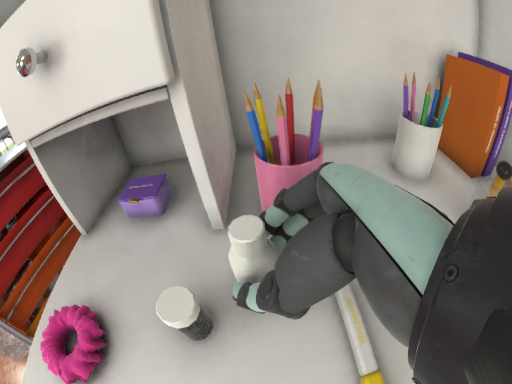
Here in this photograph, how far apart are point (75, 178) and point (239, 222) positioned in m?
0.301

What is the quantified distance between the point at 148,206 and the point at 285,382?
0.268 meters

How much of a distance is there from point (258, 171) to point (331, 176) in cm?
12.8

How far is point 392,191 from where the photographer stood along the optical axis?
6.7cm

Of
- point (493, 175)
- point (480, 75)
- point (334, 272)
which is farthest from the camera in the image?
point (493, 175)

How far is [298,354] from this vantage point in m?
0.148

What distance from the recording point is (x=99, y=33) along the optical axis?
0.366 ft

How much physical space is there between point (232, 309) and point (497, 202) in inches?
8.12

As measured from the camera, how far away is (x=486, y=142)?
0.739ft

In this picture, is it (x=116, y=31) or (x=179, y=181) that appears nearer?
(x=116, y=31)

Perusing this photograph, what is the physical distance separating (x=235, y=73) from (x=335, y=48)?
0.572 ft

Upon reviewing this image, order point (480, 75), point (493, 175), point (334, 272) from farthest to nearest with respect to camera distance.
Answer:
1. point (493, 175)
2. point (480, 75)
3. point (334, 272)

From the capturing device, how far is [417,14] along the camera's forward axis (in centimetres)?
23.9

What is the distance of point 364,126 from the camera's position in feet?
1.291

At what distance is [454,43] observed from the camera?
256mm

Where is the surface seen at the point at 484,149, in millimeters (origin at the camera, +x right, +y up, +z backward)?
(387, 72, -234)

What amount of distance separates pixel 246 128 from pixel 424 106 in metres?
0.299

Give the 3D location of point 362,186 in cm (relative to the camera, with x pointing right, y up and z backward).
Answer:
(4.0, 0.2, -7.9)

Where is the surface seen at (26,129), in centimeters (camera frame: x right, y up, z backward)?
(-25.9, 7.1, -15.1)

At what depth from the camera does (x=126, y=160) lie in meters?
0.419

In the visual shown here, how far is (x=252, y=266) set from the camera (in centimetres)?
14.3

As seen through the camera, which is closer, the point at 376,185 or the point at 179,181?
the point at 376,185
